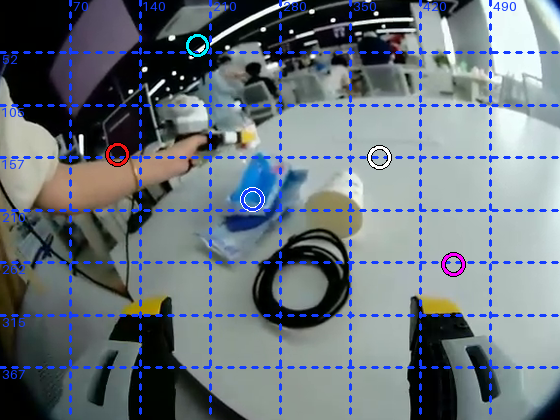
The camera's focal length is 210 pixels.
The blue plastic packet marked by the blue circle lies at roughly 13.3 inches from the camera.
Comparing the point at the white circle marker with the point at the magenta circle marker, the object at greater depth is the point at the white circle marker.
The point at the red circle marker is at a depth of 25.6 inches.
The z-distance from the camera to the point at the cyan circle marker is 135.7 inches.
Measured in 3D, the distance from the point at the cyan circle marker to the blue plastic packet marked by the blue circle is 210.7 inches.
